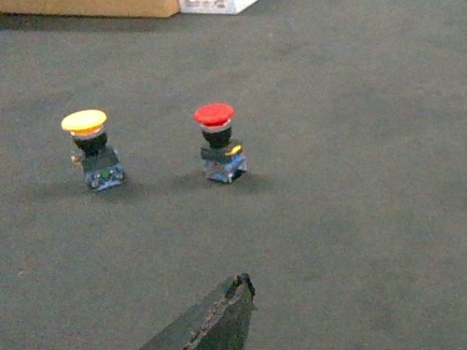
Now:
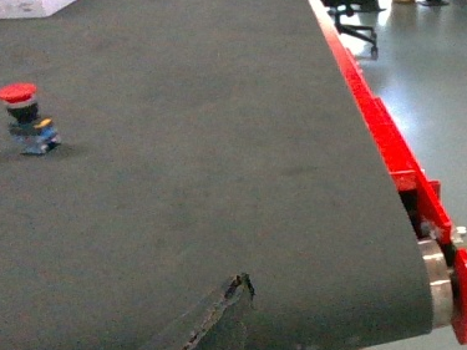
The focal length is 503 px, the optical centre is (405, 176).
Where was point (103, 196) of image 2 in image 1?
[292, 257]
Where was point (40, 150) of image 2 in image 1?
[227, 178]
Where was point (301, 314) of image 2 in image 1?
out of view
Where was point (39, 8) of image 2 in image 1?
[231, 4]
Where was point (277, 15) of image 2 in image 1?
[461, 29]
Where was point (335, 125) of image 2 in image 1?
out of view
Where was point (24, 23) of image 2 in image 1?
[217, 19]
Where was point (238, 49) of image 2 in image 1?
[424, 67]
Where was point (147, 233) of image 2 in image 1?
[343, 328]
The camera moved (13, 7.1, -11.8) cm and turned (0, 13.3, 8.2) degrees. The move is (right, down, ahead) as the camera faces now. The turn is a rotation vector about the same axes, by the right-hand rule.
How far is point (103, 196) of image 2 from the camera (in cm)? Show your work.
Match in image 1: (292, 257)
Lens distortion: small
Without the rotation = (292, 257) rotated by (0, -13.3, -8.2) degrees = (175, 289)
Parallax in y = 289 - 196 = 93 px
Pixels from centre = 289 - 176 = 113 px
Depth = (focal length * move down - pixels from centre * move ahead) / parallax = (503 * 7.1 - 113 * (-11.8)) / 93 = (3571.3 - (-1333.4)) / 93 = 4904.7 / 93 = 52.7 cm
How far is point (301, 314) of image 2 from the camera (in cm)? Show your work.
Match in image 1: out of view, so can't triangulate
Estimated depth ~ 41.2 cm
